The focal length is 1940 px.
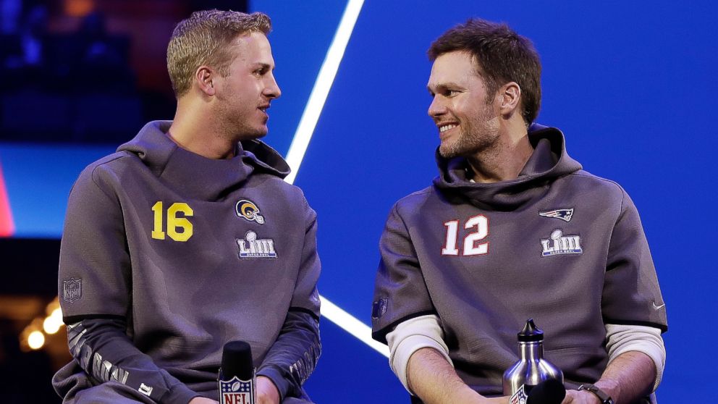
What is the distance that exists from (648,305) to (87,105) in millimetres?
2868

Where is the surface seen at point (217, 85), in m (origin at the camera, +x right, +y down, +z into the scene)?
(-0.43, -0.35, 5.83)

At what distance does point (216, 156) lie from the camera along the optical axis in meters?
5.80

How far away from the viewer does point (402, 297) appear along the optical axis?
17.7 ft

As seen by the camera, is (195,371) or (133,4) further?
(133,4)

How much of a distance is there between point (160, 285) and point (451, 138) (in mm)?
1029

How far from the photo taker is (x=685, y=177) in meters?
7.05

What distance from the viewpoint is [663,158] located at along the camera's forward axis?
23.2 ft

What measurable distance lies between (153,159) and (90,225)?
38 centimetres

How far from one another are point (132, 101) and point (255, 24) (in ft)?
4.79

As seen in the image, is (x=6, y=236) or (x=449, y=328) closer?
(x=449, y=328)

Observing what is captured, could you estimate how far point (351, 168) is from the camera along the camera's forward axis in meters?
7.29

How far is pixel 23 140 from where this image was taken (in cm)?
737

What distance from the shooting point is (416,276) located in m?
5.45

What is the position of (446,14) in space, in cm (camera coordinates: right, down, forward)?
(33, -71, 730)

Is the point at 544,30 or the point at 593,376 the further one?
the point at 544,30

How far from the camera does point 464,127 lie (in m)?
5.69

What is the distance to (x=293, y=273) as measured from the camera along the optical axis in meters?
5.59

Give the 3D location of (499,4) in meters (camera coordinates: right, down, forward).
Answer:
(0.53, -0.74, 7.27)

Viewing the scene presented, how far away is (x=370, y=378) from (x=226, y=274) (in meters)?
1.87

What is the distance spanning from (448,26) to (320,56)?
50cm
